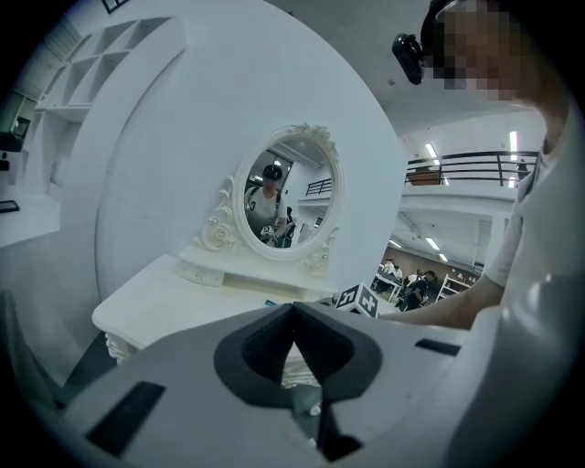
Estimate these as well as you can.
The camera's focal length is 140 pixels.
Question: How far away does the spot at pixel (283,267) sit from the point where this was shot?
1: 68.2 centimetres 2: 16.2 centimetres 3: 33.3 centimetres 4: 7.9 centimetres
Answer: 1: 68.2 centimetres

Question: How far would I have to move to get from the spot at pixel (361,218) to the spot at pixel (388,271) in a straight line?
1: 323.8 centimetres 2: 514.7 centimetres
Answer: 2: 514.7 centimetres

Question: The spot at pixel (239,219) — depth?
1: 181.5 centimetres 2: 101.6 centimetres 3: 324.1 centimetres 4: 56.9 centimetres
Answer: 4: 56.9 centimetres

